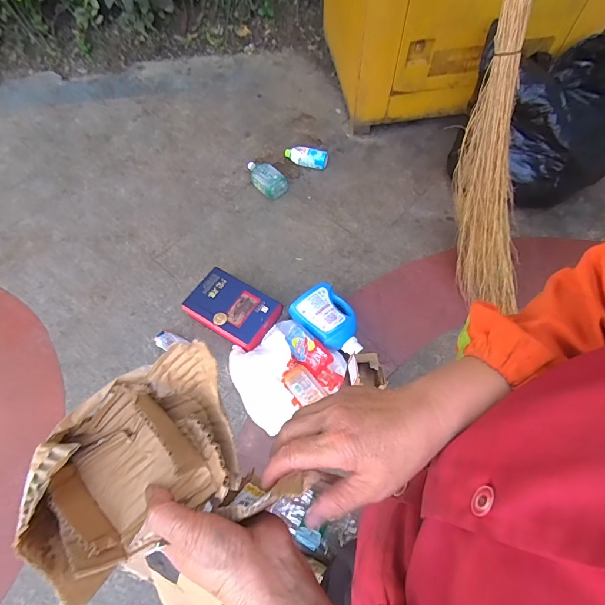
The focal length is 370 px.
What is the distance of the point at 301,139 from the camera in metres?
1.786

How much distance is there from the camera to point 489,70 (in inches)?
42.47

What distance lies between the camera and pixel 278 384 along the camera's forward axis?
118.0 centimetres

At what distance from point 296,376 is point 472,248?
0.751 meters

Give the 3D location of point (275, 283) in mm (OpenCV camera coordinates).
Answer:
(-101, -72, 1414)

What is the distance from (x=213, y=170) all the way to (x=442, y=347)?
1.216 m

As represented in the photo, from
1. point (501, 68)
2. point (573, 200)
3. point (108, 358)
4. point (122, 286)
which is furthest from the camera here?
point (573, 200)

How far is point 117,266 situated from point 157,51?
143.5 centimetres

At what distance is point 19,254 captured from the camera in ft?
4.987

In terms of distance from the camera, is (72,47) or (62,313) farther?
(72,47)

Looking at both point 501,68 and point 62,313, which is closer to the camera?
point 501,68

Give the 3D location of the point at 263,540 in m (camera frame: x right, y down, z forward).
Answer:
(-0.028, 0.171, 0.270)

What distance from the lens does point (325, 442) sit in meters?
0.267

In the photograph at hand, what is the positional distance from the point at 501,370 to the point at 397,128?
1.773 m

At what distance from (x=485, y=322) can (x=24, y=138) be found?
229.7 cm

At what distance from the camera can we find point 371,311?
1386 millimetres

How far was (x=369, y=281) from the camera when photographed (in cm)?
143.5

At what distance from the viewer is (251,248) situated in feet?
4.941

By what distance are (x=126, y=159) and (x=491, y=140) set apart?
1.534 meters

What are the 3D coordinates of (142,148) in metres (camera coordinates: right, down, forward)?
(-0.761, -0.733, 1.784)

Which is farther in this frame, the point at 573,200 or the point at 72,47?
the point at 72,47

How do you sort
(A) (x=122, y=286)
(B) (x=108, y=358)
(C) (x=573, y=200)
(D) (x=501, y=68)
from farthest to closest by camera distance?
(C) (x=573, y=200) > (A) (x=122, y=286) > (B) (x=108, y=358) > (D) (x=501, y=68)

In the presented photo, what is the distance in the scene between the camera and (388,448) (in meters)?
0.264
